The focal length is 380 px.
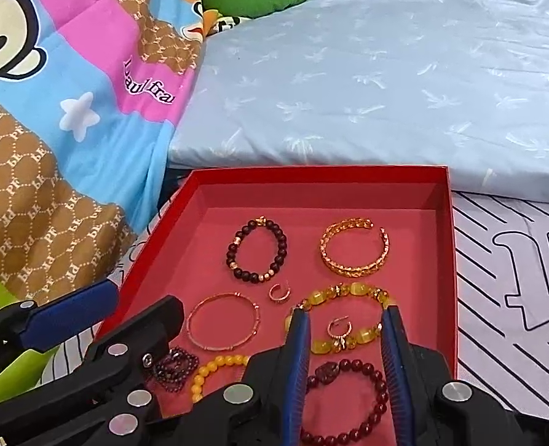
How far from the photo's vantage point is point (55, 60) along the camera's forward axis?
1.337 ft

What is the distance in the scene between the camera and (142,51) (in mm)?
567

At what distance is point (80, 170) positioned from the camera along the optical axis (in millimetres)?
422

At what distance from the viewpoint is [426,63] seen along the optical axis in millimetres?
464

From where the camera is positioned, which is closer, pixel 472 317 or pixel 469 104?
pixel 472 317

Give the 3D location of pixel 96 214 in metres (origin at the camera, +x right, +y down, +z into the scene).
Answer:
(-0.207, -0.010, 0.407)

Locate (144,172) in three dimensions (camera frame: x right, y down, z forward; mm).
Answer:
(-158, -60, 438)

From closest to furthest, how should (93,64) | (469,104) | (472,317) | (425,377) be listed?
(425,377) < (472,317) < (469,104) < (93,64)

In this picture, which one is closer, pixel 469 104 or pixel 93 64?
pixel 469 104

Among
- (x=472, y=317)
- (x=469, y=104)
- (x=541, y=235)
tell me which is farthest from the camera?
(x=469, y=104)

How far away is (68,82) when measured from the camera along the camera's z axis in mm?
412

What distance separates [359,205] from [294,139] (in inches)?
3.88

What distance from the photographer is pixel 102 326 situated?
25.9 centimetres

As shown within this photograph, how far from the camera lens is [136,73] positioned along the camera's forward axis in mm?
541

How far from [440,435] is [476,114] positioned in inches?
14.95

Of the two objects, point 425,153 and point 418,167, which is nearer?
point 418,167

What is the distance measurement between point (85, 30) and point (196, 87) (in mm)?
200

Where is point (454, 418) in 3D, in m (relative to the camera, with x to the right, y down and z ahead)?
(0.035, 0.041, 0.065)

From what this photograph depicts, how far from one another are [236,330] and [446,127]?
0.279m

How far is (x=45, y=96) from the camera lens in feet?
1.266

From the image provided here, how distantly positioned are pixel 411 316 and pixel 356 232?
0.318ft

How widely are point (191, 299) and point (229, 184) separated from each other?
0.119 metres

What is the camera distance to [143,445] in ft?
0.223
